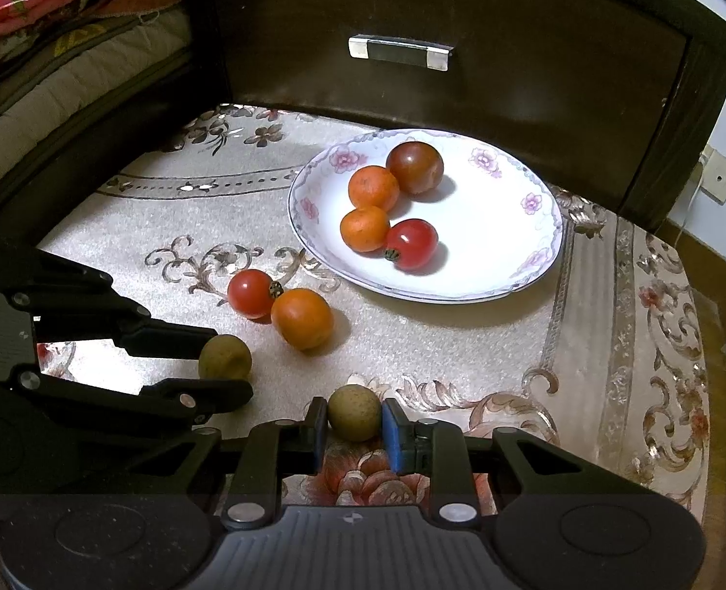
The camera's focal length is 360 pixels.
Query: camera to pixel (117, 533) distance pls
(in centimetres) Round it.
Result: It's roughly 4cm from the lens.
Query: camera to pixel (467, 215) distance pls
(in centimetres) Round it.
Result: It's roughly 25cm from the lens.
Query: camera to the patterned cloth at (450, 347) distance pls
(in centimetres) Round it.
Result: It's roughly 19cm from the lens.
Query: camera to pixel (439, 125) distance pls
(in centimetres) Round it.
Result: It's roughly 31cm from the lens.
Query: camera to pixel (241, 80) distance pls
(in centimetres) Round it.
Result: It's roughly 36cm from the lens.
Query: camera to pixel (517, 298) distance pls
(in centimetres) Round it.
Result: It's roughly 21cm from the lens.
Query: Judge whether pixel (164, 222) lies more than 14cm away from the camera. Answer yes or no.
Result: Yes
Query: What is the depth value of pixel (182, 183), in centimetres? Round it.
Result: That's 30cm.
